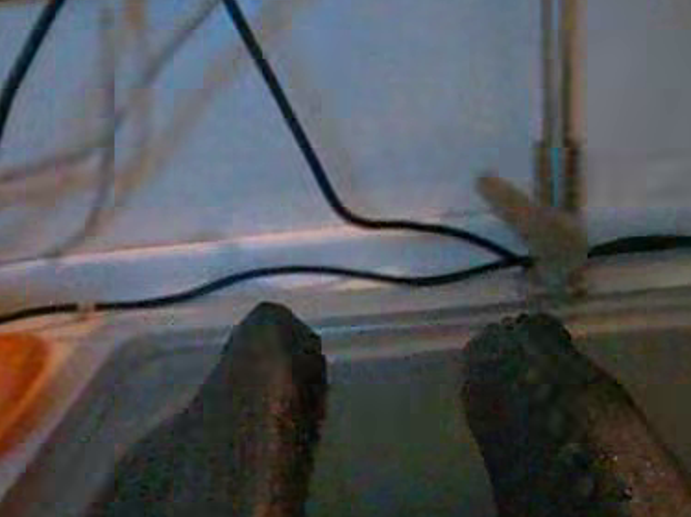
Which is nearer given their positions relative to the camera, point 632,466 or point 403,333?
point 632,466

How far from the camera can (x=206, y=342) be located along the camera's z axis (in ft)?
1.390

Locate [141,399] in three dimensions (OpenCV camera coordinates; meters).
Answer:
(-0.105, 0.073, 0.377)

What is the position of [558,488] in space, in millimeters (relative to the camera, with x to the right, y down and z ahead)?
(20, 22, 70)

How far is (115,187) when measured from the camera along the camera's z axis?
467 mm

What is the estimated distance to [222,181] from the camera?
1.532 feet

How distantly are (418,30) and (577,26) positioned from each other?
0.308 feet

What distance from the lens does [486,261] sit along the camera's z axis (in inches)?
18.38

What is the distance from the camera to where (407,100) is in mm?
445

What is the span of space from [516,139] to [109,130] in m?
0.246

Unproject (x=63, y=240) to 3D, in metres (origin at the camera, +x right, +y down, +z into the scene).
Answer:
(-0.183, -0.011, 0.482)

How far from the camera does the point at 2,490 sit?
12.23 inches

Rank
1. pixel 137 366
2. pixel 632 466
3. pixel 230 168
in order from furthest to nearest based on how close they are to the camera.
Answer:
pixel 230 168 > pixel 137 366 > pixel 632 466

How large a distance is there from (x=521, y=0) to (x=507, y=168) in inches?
3.82

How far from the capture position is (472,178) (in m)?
0.461

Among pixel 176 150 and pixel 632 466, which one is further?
pixel 176 150

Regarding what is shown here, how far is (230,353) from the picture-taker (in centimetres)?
9.1

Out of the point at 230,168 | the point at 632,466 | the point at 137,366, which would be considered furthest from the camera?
the point at 230,168

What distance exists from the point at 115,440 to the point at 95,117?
0.203 m

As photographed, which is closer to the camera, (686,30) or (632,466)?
(632,466)

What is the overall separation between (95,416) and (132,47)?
21.1cm

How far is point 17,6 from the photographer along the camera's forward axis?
0.423 m
